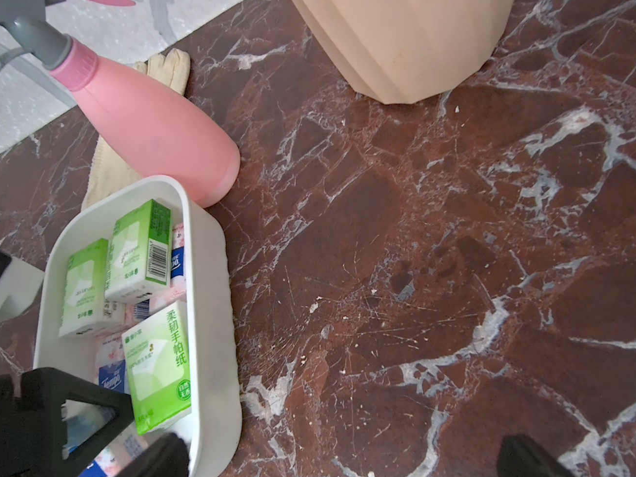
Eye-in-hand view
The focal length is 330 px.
In the end effector's own frame, reaching the pink spray bottle at (148, 111) takes a move of 15.9 cm to the left, 6.9 cm up and 22.3 cm forward.
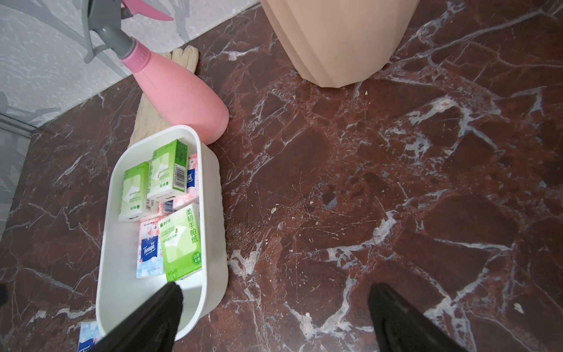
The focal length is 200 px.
In the end effector's own frame, reaching the bottle at (180, 100) takes a move of 13.0 cm to the left, 5.5 cm up and 21.8 cm forward.
